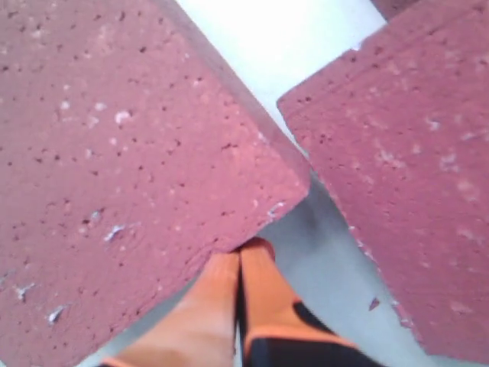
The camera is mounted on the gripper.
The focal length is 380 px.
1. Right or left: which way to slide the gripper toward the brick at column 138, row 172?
Left
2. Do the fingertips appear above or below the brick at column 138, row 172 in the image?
Below
